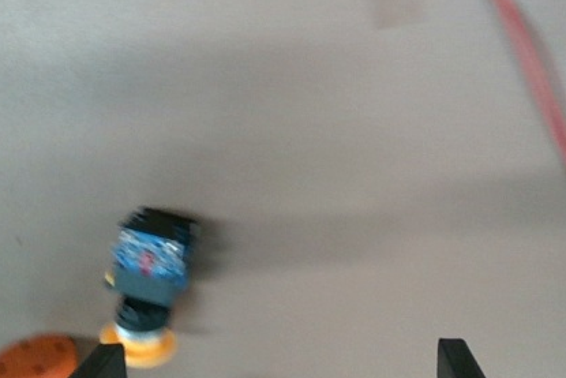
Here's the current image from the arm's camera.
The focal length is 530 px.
Current distance from fingertips to the orange cylinder at column 27, row 371 in m? Tell me briefly.
Answer: I estimate 0.208 meters.
